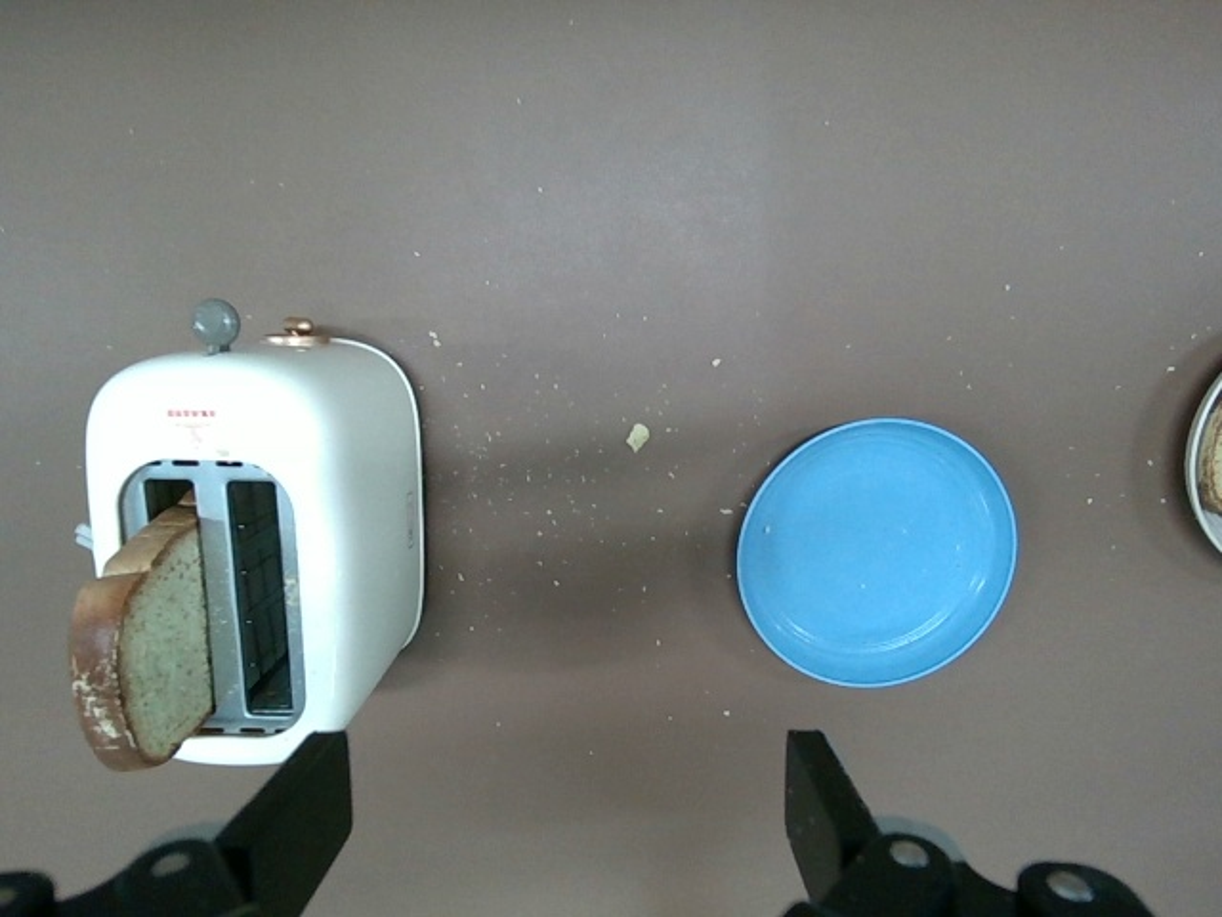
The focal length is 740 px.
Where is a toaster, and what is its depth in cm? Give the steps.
Position in the image: (291, 434)
Edges: (254, 344), (254, 763)
Apparent span = 763 - 344 = 419 px
Actual span ≈ 22.3 cm
Depth = focal length · actual span / apparent span = 740 · 22.3 / 419 = 39.4 cm
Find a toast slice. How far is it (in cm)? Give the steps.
Position in the image: (138, 644)
Edges: (130, 538), (149, 765)
Apparent span = √((149 - 130)² + (765 - 538)²) = 228 px
Actual span ≈ 10.4 cm
Depth = focal length · actual span / apparent span = 740 · 10.4 / 228 = 33.8 cm
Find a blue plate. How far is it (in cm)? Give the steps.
Position in the image: (881, 535)
Edges: (778, 652), (976, 453)
Apparent span = √((976 - 778)² + (652 - 453)²) = 281 px
Actual span ≈ 19.7 cm
Depth = focal length · actual span / apparent span = 740 · 19.7 / 281 = 51.9 cm
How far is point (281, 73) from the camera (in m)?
0.475
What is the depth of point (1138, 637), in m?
0.559
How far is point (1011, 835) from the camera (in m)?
0.593
